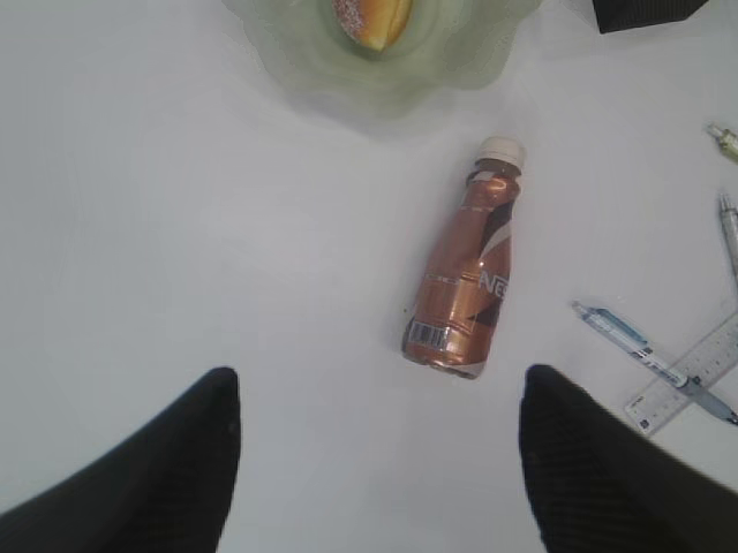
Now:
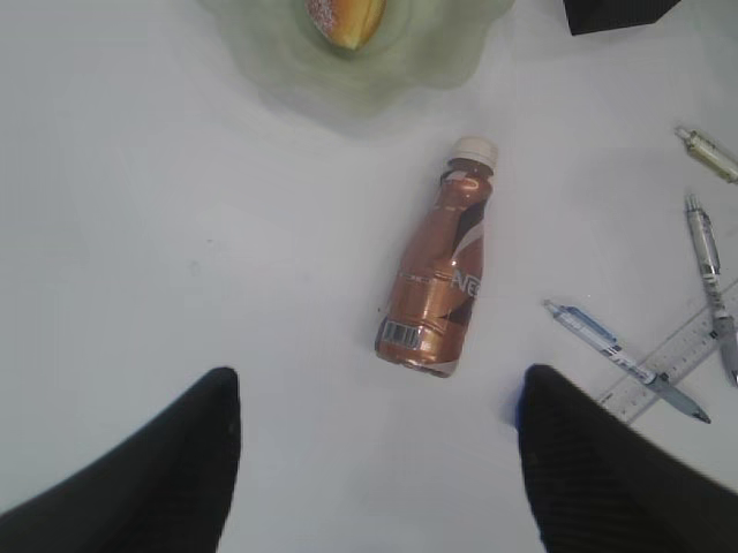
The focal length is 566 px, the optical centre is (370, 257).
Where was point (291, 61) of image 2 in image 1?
[317, 63]
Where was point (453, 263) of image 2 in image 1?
[481, 264]
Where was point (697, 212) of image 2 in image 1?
[730, 212]
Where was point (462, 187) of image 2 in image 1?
[490, 187]
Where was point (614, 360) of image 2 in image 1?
[644, 362]
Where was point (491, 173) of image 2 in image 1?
[519, 173]
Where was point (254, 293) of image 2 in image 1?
[280, 293]
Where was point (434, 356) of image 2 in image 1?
[461, 357]
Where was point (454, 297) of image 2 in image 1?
[482, 298]
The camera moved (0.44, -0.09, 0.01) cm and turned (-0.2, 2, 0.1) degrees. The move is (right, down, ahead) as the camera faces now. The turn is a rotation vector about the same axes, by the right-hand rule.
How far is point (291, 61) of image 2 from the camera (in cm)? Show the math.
Match in image 1: (317, 63)
Lens distortion: small
With the camera's turn undone = (317, 63) rotated by (0.2, -2, -0.1) degrees = (297, 60)
Disparity in x = 297 - 291 = 6 px, too small to triangulate
Estimated depth ≈ 42.2 cm
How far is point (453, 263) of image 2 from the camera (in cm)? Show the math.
Match in image 1: (481, 264)
Lens distortion: small
With the camera's turn undone = (481, 264) rotated by (0.2, -2, -0.1) degrees = (461, 262)
Disparity in x = 461 - 453 = 8 px, too small to triangulate
Estimated depth ≈ 36.7 cm
